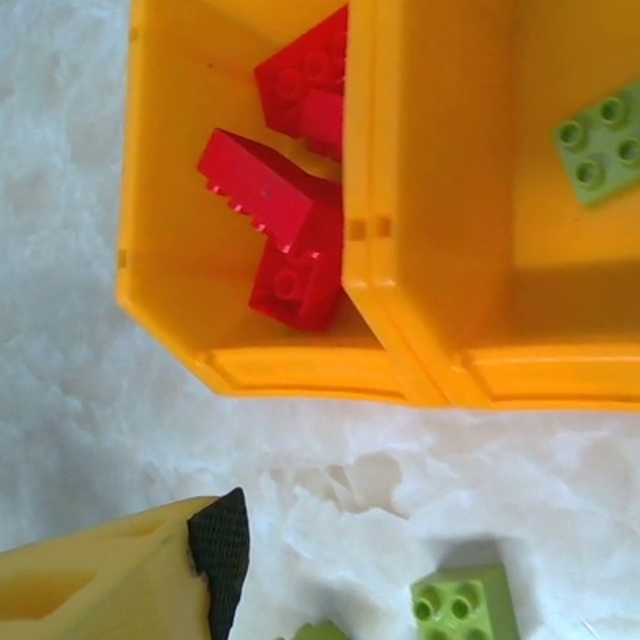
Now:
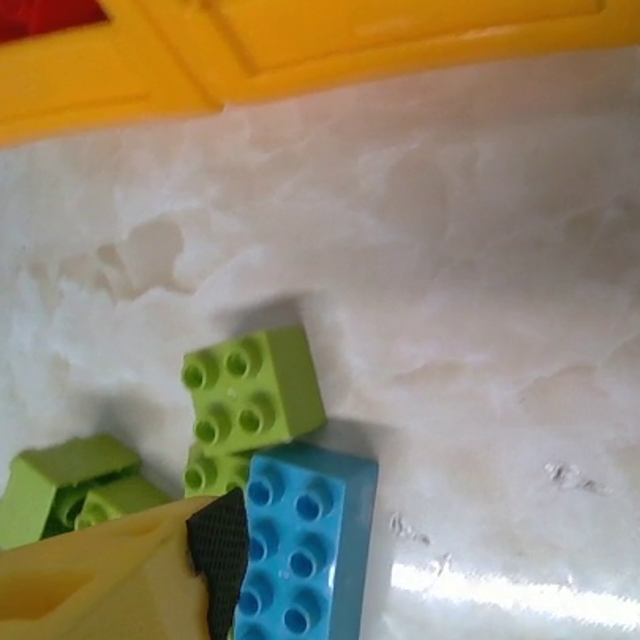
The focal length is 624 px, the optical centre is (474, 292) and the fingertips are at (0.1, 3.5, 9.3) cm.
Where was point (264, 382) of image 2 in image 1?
[480, 623]
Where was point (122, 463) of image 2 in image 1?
out of view
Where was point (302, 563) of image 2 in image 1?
out of view
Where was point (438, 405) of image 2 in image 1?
out of view
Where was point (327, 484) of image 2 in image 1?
out of view
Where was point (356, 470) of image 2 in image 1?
out of view
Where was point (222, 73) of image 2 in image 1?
[464, 393]
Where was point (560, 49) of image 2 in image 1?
out of view
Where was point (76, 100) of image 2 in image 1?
[340, 382]
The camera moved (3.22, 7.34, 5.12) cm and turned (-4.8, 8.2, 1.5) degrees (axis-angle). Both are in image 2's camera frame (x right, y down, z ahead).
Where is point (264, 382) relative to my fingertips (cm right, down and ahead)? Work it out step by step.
Match in image 1: (480, 623)
Lens distortion: small
Corrected for the turn = (480, 623) rotated by (4.8, -8.2, -1.5) degrees = (399, 562)
Disparity in y = 562 - 382 = 180 px
Pixels from centre = 562 - 292 = 270 px
Depth = (focal length × move down - pixels from centre × move ahead) / disparity = (624 × 7.34 - 270 × 5.12) / 180 = (4580.16 - 1382.4) / 180 = 3197.76 / 180 = 17.8 cm
Right of the camera = (x - centre x) × depth / focal length = (264 - 474) × 17.8 / 624 = -6.0 cm
Down from the camera = (y - centre y) × depth / focal length = (382 - 292) × 17.8 / 624 = 2.6 cm
Offset = (right, down, depth) - fingertips = (-6.0, 2.6, 17.8) - (0.1, 3.5, 9.3) = (-6.1, -0.9, 8.5) cm
If I closed now, would that point be between the fingertips? no
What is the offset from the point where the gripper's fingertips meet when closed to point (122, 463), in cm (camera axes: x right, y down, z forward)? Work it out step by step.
Match in image 1: out of view, so can't triangulate
Estimated depth ≈ 21.0 cm
Right of the camera ≈ -12.0 cm
Down from the camera ≈ 5.8 cm
Offset = (right, down, depth) - fingertips = (-12.0, 5.8, 21.0) - (0.1, 3.5, 9.3) = (-12.1, 2.3, 11.7) cm
If I closed now, would that point be between the fingertips? no
